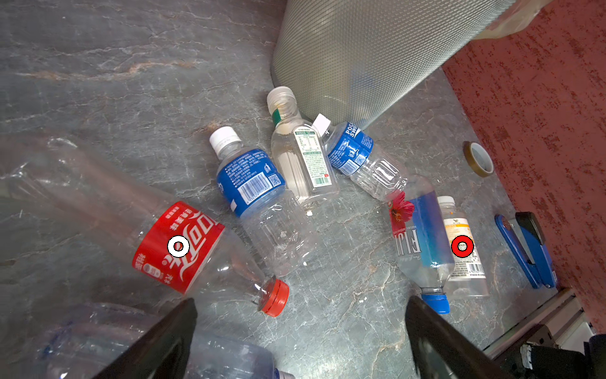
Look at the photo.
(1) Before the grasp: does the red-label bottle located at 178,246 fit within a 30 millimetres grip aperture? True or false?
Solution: False.
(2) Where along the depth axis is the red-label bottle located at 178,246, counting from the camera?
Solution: Estimated at 165 millimetres.
